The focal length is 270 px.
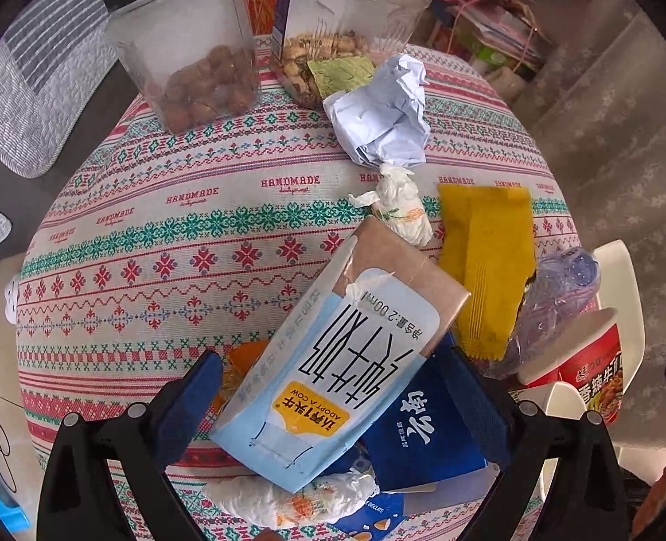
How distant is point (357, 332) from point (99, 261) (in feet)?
0.638

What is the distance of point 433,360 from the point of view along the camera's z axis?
0.365ft

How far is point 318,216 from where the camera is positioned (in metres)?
0.183

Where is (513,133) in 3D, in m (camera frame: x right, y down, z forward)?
(0.221, -0.169, 0.249)

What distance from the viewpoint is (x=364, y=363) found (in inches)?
3.59

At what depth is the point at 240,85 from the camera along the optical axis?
0.170 metres

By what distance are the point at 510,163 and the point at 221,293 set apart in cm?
30.0

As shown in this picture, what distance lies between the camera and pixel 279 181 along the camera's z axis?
0.596 ft

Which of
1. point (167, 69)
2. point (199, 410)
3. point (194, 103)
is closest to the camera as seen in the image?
point (199, 410)

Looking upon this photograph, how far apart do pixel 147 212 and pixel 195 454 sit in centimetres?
17.1

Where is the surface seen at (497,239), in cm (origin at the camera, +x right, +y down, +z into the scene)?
(10.6, -2.1, 15.3)

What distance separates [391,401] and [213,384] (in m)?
0.069

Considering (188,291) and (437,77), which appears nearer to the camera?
(188,291)

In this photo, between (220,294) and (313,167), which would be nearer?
(220,294)

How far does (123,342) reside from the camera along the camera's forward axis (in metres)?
0.139

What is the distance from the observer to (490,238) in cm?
15.5

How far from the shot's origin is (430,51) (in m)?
0.266

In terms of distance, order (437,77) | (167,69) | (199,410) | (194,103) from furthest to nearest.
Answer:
(437,77)
(194,103)
(167,69)
(199,410)

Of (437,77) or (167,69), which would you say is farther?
(437,77)

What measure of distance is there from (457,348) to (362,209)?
0.121 m

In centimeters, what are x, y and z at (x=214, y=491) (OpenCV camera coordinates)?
(-6.4, 11.9, 10.1)

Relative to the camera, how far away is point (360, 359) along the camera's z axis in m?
0.091

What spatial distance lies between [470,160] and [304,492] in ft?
0.928
